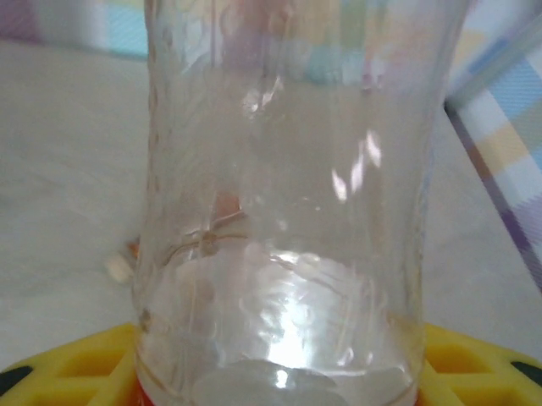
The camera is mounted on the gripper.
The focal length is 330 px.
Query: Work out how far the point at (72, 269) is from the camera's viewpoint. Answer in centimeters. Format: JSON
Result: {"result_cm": 36.5}
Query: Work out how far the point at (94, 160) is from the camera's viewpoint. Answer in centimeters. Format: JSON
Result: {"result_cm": 43.3}
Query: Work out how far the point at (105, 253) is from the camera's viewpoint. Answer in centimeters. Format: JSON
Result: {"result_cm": 38.5}
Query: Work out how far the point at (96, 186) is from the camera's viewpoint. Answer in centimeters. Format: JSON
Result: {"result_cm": 41.8}
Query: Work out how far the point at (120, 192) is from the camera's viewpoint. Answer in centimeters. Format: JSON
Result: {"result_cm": 42.5}
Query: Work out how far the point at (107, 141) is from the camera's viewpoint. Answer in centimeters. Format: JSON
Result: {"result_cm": 45.2}
